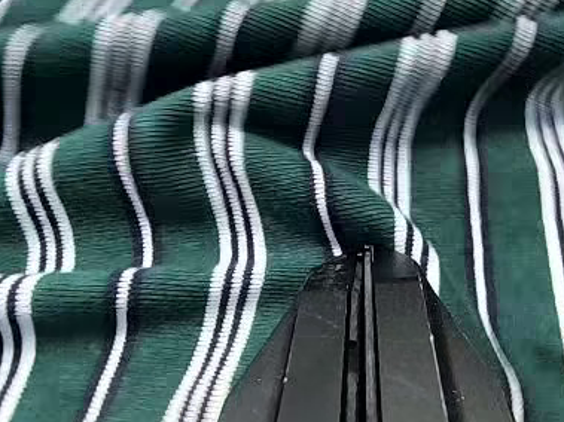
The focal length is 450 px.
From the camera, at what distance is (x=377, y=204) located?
0.312ft

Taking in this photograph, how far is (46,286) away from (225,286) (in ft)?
0.124

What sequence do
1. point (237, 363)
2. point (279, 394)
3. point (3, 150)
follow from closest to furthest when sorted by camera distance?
point (279, 394) < point (237, 363) < point (3, 150)

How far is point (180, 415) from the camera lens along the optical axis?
0.281ft

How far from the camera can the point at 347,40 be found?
110mm

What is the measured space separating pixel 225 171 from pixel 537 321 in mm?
78

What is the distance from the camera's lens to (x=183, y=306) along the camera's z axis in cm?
9.9

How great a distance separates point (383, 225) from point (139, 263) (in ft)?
0.190

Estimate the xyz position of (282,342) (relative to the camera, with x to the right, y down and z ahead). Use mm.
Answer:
(0, 20, 67)

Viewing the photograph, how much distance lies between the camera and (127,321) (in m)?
0.100

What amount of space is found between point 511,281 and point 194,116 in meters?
0.084

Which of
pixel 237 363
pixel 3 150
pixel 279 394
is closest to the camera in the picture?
pixel 279 394

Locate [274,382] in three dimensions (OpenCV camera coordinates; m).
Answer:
(-0.001, 0.024, 0.062)

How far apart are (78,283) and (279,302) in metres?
0.044

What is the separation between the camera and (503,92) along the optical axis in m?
0.105

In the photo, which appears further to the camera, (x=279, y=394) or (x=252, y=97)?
(x=252, y=97)

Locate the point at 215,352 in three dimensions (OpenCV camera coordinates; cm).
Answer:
(-1.4, 2.9, 9.3)

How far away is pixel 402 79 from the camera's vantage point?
0.351ft

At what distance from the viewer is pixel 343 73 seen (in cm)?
10.7

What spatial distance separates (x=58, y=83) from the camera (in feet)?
0.385

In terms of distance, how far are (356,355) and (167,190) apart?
0.222 ft

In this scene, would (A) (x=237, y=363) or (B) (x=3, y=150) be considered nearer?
(A) (x=237, y=363)
